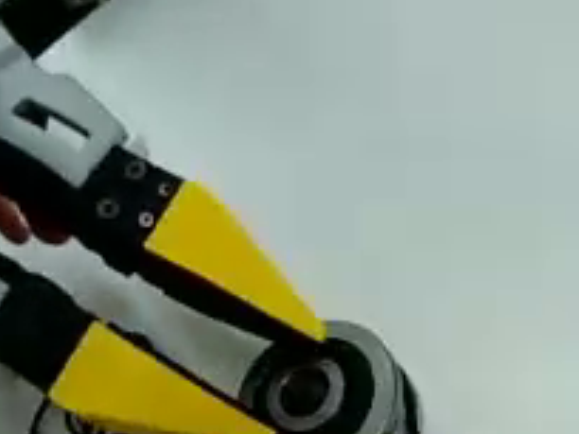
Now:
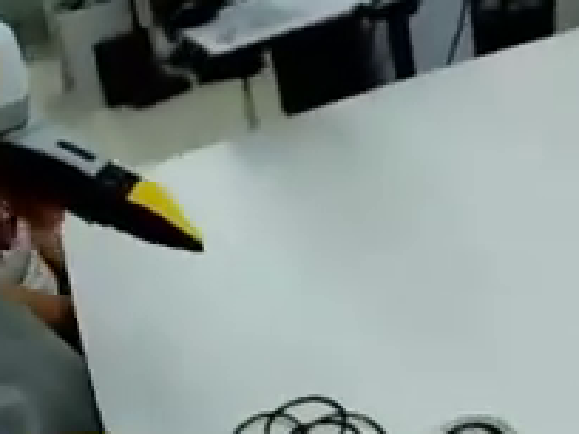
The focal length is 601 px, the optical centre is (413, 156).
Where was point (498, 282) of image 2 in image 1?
[367, 77]
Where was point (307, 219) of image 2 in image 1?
[133, 85]
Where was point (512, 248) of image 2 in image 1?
[384, 26]
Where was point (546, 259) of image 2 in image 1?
[434, 25]
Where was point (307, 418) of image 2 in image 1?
hidden
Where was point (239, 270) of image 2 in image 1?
hidden
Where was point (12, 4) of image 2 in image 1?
out of view
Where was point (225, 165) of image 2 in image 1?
[62, 63]
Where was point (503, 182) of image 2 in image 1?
out of view
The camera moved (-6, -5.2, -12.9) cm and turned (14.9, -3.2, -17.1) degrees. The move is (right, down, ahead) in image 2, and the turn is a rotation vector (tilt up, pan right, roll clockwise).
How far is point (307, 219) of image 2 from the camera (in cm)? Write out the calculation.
Match in image 1: (133, 85)
Lens distortion: too large to triangulate
Estimated depth ≈ 48.3 cm
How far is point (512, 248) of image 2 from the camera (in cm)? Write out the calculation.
Match in image 1: (384, 26)
Lens distortion: small
Corrected for the turn = (384, 26) rotated by (-14.9, 3.2, 17.1) degrees = (433, 184)
Shift in x = 433 − 512 = -79 px
Pixels from centre = 433 − 413 = 20 px
Depth = (focal length × move right − pixels from centre × move ahead) ÷ shift = (601 × (-6) − 20 × (-12.9)) ÷ (-79) = (-3606 − (-258)) ÷ (-79) = -3348 ÷ (-79) = 42.4 cm
